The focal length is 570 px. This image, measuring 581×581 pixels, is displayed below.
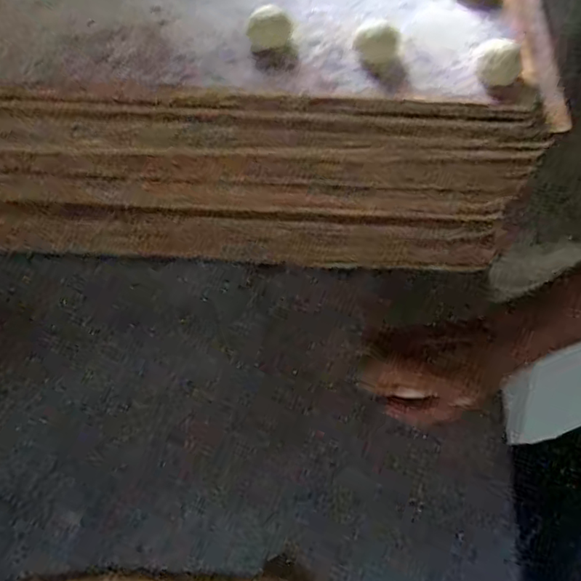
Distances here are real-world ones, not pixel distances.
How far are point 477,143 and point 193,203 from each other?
0.24m

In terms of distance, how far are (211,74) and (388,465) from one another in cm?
34.0

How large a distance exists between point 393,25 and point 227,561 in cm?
41.9

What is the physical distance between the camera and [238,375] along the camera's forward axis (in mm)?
517

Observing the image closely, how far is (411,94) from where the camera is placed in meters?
0.39

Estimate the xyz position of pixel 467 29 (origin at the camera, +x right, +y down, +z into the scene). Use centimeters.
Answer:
(13.3, -19.7, 41.2)

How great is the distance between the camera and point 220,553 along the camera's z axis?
1.480 feet

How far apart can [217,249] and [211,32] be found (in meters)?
0.20

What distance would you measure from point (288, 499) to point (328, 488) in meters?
0.03

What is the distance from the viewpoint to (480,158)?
434 mm

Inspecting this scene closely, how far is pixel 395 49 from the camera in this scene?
1.304ft

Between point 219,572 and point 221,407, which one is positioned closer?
point 219,572

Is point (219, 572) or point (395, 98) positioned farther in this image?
point (219, 572)

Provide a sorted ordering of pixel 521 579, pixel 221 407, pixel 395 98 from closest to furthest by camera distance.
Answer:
pixel 395 98, pixel 521 579, pixel 221 407

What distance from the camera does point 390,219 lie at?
510 mm

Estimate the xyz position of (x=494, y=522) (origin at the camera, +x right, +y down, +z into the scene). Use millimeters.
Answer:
(155, 175, 458)

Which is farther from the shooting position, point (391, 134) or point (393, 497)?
point (393, 497)

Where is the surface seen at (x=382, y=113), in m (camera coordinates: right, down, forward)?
(0.065, -0.127, 0.395)

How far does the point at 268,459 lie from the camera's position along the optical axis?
494 mm

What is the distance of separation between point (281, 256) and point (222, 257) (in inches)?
2.28

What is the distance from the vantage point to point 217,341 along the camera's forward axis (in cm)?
52.7

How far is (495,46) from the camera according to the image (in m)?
0.38

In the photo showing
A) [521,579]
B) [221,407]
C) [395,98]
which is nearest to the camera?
[395,98]
